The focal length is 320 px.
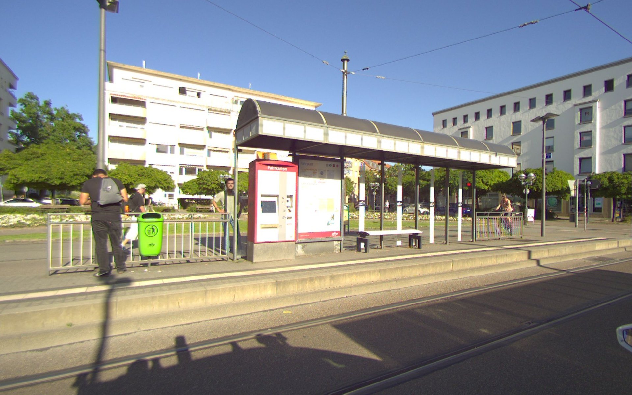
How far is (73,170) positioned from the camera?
26770 millimetres

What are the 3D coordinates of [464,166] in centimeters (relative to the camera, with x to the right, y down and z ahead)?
(471, -104, 1044)

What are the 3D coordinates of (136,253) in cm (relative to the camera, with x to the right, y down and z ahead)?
(-318, 89, 565)

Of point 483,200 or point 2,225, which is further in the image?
point 483,200

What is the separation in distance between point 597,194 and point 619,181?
11.5 meters

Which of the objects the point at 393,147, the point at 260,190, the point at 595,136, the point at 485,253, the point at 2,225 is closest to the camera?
the point at 260,190

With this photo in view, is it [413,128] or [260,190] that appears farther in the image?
[413,128]

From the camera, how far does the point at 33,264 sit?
5.95m

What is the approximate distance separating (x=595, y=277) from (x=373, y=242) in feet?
16.5

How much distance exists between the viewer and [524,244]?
29.3ft

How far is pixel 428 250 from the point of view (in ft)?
25.2

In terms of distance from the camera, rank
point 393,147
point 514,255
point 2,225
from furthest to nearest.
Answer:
point 2,225 > point 514,255 > point 393,147

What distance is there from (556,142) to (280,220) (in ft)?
164

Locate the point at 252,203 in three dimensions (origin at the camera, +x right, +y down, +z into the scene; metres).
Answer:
(-1.25, 0.08, 6.17)

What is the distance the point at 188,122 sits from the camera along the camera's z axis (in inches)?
1864

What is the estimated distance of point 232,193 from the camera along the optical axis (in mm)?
7396

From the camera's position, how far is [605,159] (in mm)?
38970

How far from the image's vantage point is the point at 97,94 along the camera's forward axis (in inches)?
209

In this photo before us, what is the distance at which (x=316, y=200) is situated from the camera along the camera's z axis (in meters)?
7.49

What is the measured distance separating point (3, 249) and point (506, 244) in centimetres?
1310

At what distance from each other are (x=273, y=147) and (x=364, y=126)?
6.53 feet

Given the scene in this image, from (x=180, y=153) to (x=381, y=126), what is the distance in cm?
4556

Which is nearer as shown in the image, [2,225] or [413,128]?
[413,128]
